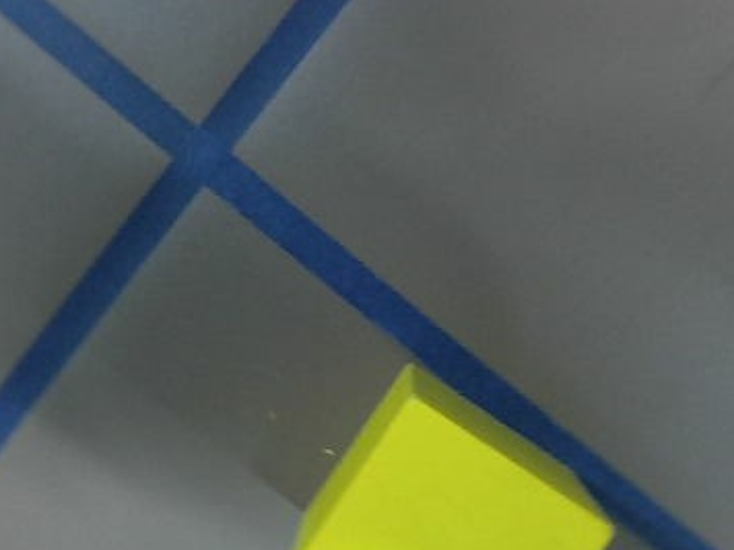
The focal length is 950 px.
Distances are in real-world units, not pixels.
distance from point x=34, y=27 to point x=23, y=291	6.5 cm.
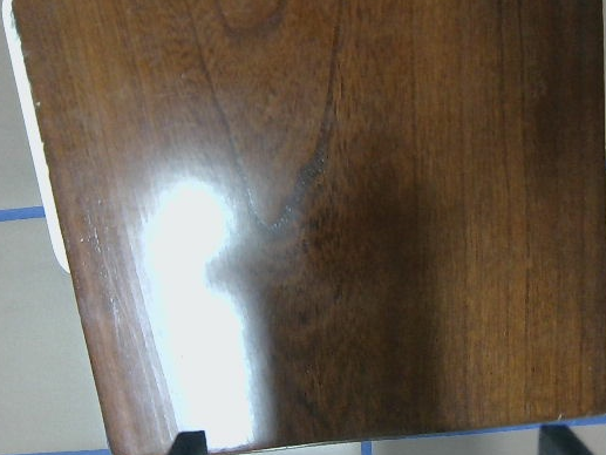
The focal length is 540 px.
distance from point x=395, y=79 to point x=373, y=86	1.1 cm.
